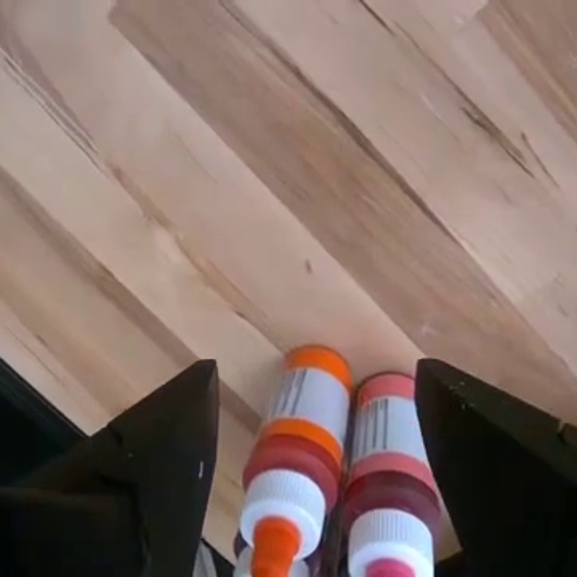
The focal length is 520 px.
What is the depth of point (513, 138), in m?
0.195
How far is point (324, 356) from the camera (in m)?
0.238
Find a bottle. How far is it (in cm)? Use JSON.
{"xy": [294, 467], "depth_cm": 17.7}
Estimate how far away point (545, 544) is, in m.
0.064
